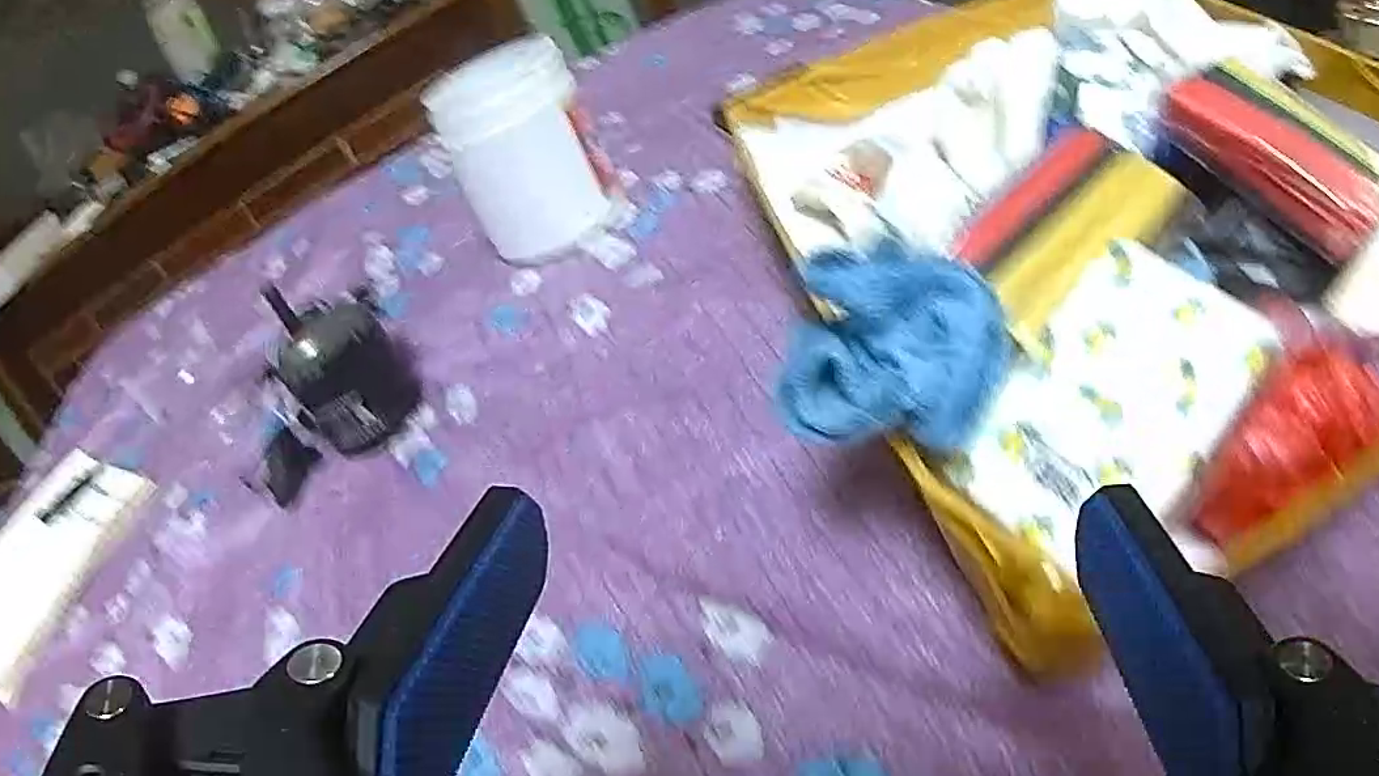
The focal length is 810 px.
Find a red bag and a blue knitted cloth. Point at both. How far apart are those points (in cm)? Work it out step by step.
Red bag: at (1309, 436), depth ≈ 16.1 cm
Blue knitted cloth: at (896, 344), depth ≈ 17.4 cm
Gap across the image ≈ 10.1 cm
Depth gap = 17.4 - 16.1 = 1.3 cm
Straight-line distance = sqrt(gap across the image^2 + depth gap^2) = sqrt(10.1^2 + 1.3^2) = 10.2 cm
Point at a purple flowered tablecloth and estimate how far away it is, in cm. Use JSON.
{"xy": [654, 469], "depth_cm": 27.3}
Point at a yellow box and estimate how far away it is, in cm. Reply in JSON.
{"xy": [1021, 619], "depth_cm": 15.0}
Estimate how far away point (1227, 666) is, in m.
0.068
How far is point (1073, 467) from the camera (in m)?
0.166
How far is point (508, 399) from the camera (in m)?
0.332
